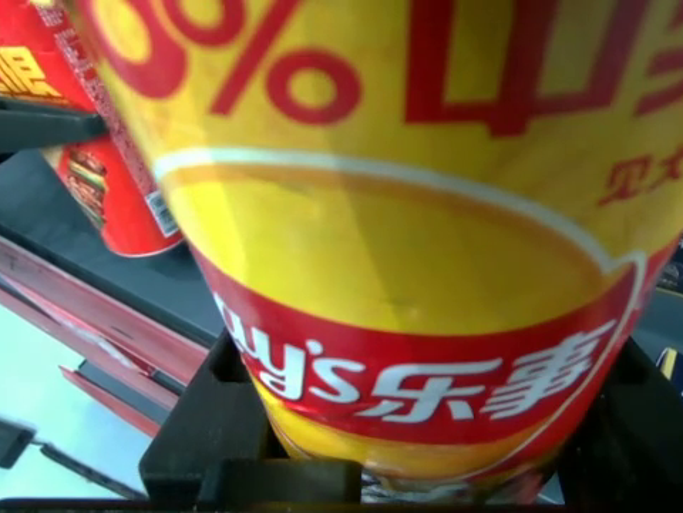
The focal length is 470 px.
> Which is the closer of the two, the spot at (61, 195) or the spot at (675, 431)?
the spot at (675, 431)
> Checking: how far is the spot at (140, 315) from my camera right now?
around 0.363 m
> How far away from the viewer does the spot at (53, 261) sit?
around 0.420 m
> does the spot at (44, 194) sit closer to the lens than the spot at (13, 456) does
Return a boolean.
true
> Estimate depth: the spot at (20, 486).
around 1.215 m
